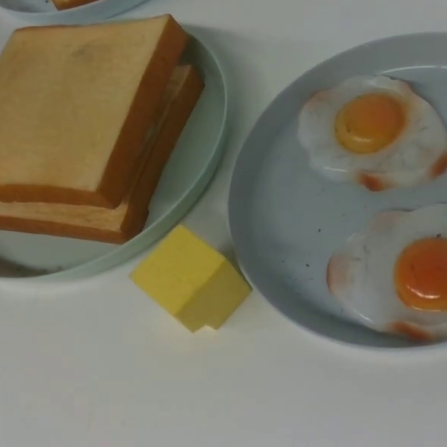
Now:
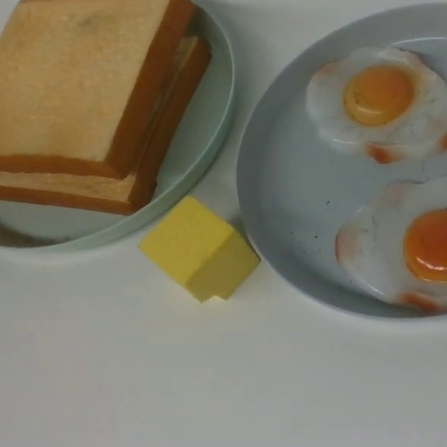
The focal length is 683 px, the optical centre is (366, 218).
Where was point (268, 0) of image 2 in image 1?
[260, 29]
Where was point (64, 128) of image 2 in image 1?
[57, 158]
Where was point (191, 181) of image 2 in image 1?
[183, 210]
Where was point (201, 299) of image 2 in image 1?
[192, 329]
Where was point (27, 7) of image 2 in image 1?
[22, 36]
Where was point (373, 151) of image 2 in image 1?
[364, 179]
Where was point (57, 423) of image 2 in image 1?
out of view
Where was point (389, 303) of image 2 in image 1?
[380, 332]
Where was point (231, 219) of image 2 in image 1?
[222, 248]
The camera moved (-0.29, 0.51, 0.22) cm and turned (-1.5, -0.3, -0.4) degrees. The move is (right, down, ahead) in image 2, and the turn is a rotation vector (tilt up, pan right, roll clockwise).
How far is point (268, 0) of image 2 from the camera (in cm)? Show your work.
Match in image 1: (260, 29)
Lens distortion: small
Without the rotation = (260, 29) rotated by (1.5, 0.3, 0.4) degrees = (264, 9)
Disparity in y = 9 - 0 = 9 px, too small to triangulate
Estimated depth ≈ 43.7 cm
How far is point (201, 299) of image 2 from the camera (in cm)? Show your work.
Match in image 1: (192, 329)
Lens distortion: small
Without the rotation = (192, 329) rotated by (1.5, 0.3, 0.4) degrees = (196, 309)
Disparity in y = 309 - 299 = 10 px
Pixels from centre = 309 - 218 = 91 px
Depth = (focal length * move down - pixels from centre * move ahead) / disparity = (683 * 0.51 - 91 * 0.22) / 10 = (348.33 - 20.02) / 10 = 328.31 / 10 = 32.8 cm
